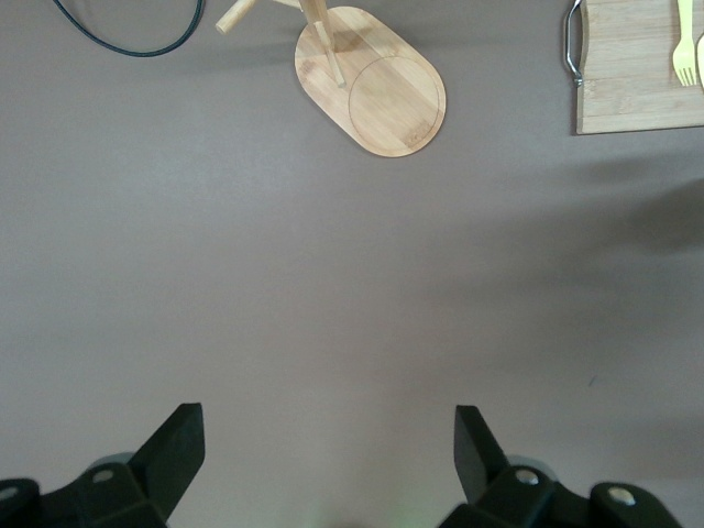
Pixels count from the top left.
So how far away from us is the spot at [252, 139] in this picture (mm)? 587 millimeters
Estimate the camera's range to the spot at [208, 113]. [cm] 58.3 centimeters
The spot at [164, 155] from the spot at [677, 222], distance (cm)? 72.4 centimeters
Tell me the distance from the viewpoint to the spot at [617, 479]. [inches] 26.2 inches
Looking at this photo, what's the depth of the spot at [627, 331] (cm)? 62.2 centimeters
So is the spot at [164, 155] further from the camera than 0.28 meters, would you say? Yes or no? yes
